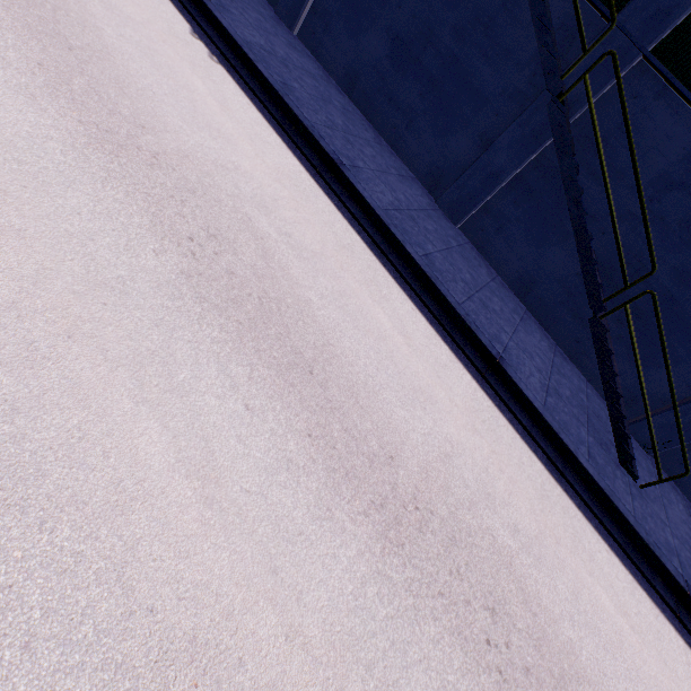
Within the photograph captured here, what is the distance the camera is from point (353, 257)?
6050mm

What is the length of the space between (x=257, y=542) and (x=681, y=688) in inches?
261

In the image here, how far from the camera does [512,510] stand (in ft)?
15.9

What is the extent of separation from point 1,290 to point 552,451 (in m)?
7.69

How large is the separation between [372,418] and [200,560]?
2257mm

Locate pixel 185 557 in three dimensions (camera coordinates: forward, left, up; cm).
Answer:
(231, 103, -136)

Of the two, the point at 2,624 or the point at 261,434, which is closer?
the point at 2,624

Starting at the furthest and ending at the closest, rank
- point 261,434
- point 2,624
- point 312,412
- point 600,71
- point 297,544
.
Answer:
1. point 600,71
2. point 312,412
3. point 261,434
4. point 297,544
5. point 2,624

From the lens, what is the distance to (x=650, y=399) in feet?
31.0

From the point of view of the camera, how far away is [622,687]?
4287mm

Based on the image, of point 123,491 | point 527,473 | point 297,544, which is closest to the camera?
point 123,491

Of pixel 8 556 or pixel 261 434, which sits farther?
pixel 261 434

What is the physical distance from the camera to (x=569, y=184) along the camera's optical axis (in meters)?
6.87

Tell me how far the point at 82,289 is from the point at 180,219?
58.8 inches

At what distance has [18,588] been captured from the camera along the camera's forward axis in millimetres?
1793

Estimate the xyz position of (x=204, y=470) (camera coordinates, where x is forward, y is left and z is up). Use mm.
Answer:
(2673, 1048, -929)

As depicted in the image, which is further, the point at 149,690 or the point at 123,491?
the point at 123,491

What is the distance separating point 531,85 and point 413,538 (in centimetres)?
1042

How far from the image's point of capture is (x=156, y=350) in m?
2.95

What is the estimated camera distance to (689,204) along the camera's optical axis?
803cm

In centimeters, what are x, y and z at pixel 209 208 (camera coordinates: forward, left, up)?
(439, 167, 168)

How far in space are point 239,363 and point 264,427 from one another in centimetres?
66

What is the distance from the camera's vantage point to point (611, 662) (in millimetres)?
4411
